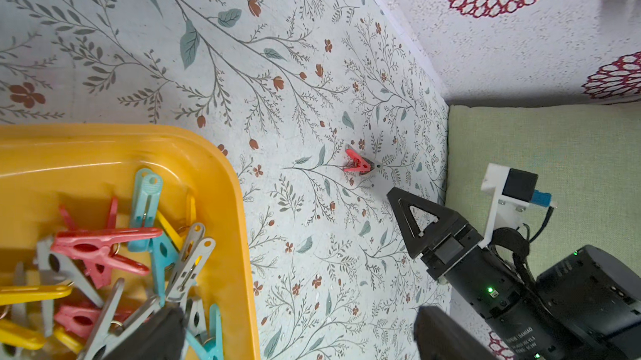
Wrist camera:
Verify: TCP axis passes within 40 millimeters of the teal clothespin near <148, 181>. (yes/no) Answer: no
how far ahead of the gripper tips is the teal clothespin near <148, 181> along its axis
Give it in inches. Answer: 3.7 inches
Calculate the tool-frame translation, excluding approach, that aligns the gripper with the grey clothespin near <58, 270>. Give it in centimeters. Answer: left: 15.3 centimeters, down: 3.4 centimeters
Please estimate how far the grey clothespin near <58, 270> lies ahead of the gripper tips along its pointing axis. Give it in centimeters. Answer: 5.5 centimeters
